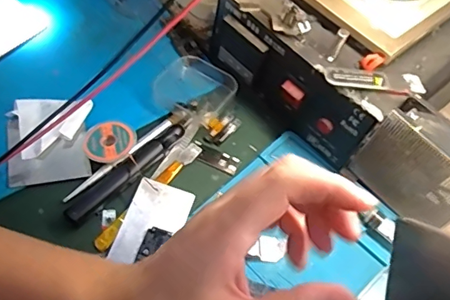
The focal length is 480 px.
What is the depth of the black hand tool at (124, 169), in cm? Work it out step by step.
Edges: (67, 220), (183, 126)
Real span across the line of sight: about 12.2 cm
Span in the image = sqrt((183 - 67)^2 + (220 - 126)^2) = 149 px
Distance from the camera = focal length * real span / span in the image = 480 * 12.2 / 149 = 39.3 cm
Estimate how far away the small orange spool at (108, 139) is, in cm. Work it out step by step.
Edges: (82, 142), (135, 142)
Real span across the line of sight: about 4.4 cm
Span in the image = 135 - 82 = 53 px
Distance from the camera = focal length * real span / span in the image = 480 * 4.4 / 53 = 39.8 cm
